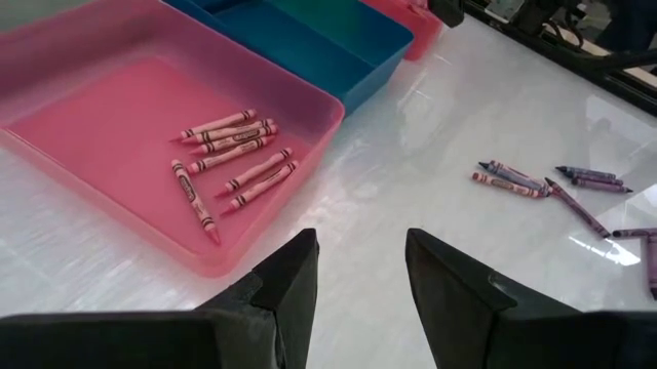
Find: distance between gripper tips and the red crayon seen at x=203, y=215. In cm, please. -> 19.8 centimetres
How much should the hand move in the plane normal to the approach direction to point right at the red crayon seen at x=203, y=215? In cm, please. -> 11.5 centimetres left and 5.9 centimetres down
